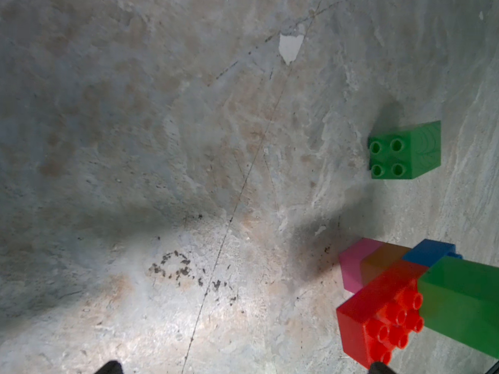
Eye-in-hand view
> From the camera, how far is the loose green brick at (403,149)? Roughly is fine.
7 inches
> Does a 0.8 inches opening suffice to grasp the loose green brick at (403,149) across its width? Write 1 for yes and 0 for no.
0
